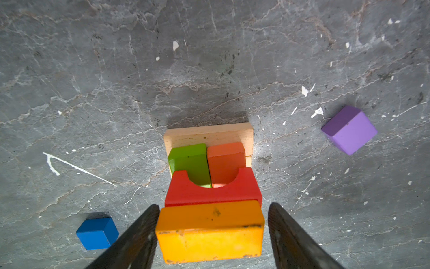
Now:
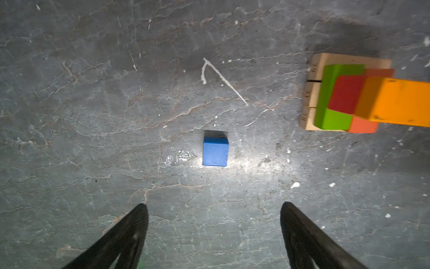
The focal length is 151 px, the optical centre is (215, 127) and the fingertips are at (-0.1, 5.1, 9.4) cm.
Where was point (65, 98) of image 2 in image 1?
out of view
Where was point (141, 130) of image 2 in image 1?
[17, 223]
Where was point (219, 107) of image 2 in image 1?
[86, 192]
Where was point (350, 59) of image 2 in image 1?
[201, 136]
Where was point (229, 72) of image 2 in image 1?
[80, 161]
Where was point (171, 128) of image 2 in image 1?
[47, 217]
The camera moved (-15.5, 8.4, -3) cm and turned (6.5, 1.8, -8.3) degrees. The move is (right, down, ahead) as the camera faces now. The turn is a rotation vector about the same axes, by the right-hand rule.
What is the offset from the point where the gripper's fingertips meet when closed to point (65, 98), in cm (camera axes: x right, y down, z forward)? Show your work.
Match in image 1: out of view, so can't triangulate
Depth: about 17.2 cm
Right of the camera: about -17.1 cm
Down from the camera: about -3.0 cm
Offset = (right, down, depth) - fingertips = (-17.1, -3.0, 17.2) - (-0.1, 5.1, 9.4) = (-17.0, -8.1, 7.8) cm
Between the fingers? no
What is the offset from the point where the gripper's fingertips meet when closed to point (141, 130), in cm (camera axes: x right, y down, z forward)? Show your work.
Match in image 1: (17, 223)
Lens distortion: small
Corrected for the turn = (17, 223) rotated by (-6.5, -1.8, 8.3) degrees = (-27, 219)
Parallax in x = -27 - 141 = -168 px
Pixels from centre = -27 - 215 = -242 px
Depth = (focal length * move right - pixels from centre * move ahead) / parallax = (151 * (-15.5) - (-242) * (-3)) / (-168) = (-2340.5 - 726) / (-168) = -3066.5 / (-168) = 18.3 cm
Right of the camera = (x - centre x) * depth / focal length = (141 - 215) * 18.3 / 151 = -9.0 cm
Down from the camera = (y - centre y) * depth / focal length = (130 - 127) * 18.3 / 151 = 0.4 cm
Offset = (right, down, depth) - fingertips = (-9.0, 0.4, 18.3) - (-0.1, 5.1, 9.4) = (-8.9, -4.7, 8.9) cm
Between the fingers? no
